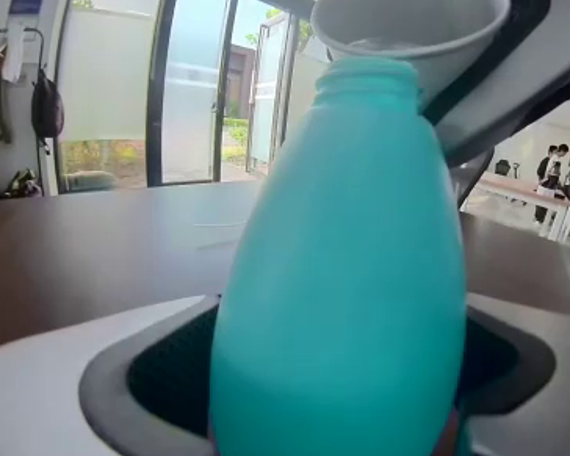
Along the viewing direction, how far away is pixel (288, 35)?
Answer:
Depth: 234.3 cm.
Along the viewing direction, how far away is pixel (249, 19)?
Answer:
Depth: 215.5 cm.
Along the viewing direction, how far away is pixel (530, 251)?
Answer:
Depth: 35.2 cm.
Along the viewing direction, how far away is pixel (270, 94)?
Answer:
Depth: 279.5 cm.
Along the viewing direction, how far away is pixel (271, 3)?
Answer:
Depth: 206.0 cm.
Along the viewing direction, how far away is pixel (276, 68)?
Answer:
Depth: 260.9 cm.
